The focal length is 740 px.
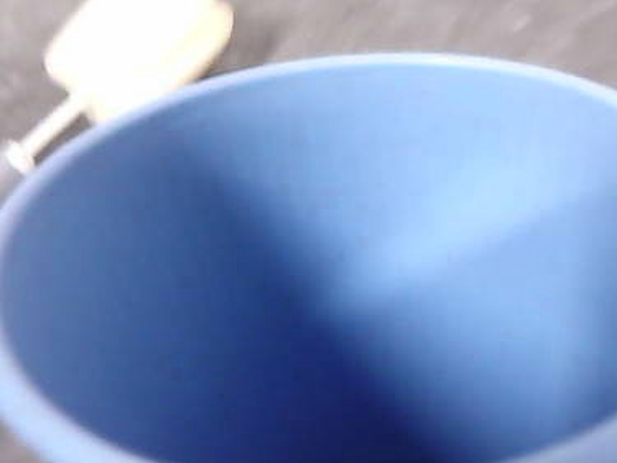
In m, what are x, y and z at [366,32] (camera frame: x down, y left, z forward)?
(-0.100, -0.029, 0.380)

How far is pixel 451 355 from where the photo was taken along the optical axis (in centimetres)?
12.5

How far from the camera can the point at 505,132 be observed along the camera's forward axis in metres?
0.104

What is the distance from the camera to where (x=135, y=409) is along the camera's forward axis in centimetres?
10.3

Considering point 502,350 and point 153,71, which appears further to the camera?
point 153,71

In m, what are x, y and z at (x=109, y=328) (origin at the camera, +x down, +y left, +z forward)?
(0.012, 0.025, 0.097)

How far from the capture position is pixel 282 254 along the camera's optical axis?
0.120 metres

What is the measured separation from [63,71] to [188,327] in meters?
0.260

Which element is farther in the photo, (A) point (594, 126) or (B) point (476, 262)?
(B) point (476, 262)

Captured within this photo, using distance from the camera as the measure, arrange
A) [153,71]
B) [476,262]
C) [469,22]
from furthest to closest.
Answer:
1. [469,22]
2. [153,71]
3. [476,262]

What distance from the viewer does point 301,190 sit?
116 millimetres

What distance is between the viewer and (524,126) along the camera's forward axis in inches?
4.00

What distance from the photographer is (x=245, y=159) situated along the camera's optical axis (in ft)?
0.365

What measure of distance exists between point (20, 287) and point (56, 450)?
0.025 metres

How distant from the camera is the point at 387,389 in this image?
0.134 meters

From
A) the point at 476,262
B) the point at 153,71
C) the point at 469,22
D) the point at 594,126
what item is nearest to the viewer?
the point at 594,126

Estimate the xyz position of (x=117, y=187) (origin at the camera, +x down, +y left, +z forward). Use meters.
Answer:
(-0.006, 0.024, 0.099)

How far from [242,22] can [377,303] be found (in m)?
0.304

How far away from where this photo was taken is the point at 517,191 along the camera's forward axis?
0.106 meters

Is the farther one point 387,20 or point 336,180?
point 387,20

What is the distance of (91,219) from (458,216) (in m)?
0.053

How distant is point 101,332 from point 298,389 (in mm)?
47

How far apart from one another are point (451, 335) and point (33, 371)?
2.80 inches
